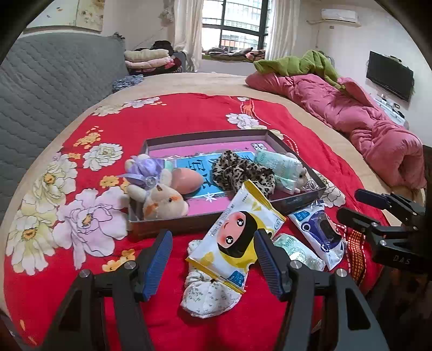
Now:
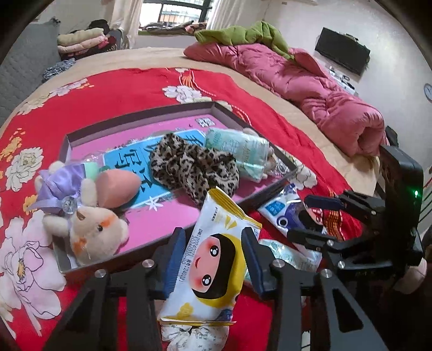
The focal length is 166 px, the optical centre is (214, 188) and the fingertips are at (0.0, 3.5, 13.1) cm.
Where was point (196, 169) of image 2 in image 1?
[244, 177]
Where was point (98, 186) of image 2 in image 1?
[173, 176]
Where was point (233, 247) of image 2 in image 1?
[255, 225]
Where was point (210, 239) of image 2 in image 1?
[238, 213]
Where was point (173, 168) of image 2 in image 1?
[228, 175]
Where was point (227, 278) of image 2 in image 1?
[246, 246]
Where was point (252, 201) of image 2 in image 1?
[284, 208]
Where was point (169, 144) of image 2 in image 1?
[227, 158]
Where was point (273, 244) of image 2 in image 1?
[292, 238]
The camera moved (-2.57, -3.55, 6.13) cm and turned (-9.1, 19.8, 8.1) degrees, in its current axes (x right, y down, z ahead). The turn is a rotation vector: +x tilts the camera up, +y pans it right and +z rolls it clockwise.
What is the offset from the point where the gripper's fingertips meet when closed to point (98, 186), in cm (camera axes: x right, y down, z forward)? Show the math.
In image 1: (173, 176)
Lens distortion: significant, but it mostly cancels in the depth
With the camera's turn undone = (173, 176) rotated by (9.1, -19.8, -8.1) degrees = (98, 156)
Disparity in y = 156 - 186 = -30 px
Pixels from centre = 156 - 188 = -32 px
Depth = (focal length · move down - pixels from centre · move ahead) / disparity = (166 · (-3.55) - (-32) · 6.13) / (-30) = (-589.3 - (-196.16)) / (-30) = -393.14 / (-30) = 13.1 cm
Right of the camera ≈ -11.1 cm
Down from the camera ≈ -0.2 cm
Offset = (right, down, depth) - fingertips = (-11.1, -0.2, 13.1) - (0.0, 3.5, 13.1) = (-11.1, -3.7, 0.0) cm
Would closing now pinch that exact spot? no
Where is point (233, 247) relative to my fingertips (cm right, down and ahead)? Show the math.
In image 1: (255, 225)
Lens distortion: small
With the camera's turn undone = (255, 225) rotated by (9.1, -19.8, -8.1) degrees = (199, 195)
Disparity in y = 195 - 247 = -52 px
Pixels from centre = 195 - 188 = 7 px
Depth = (focal length · move down - pixels from centre · move ahead) / disparity = (166 · (-3.55) - 7 · 6.13) / (-52) = (-589.3 - 42.91) / (-52) = -632.21 / (-52) = 12.2 cm
Right of the camera ≈ 1.5 cm
Down from the camera ≈ 4.5 cm
Offset = (right, down, depth) - fingertips = (1.5, 4.5, 12.2) - (0.0, 3.5, 13.1) = (1.5, 1.0, -0.9) cm
Would closing now pinch that exact spot? yes
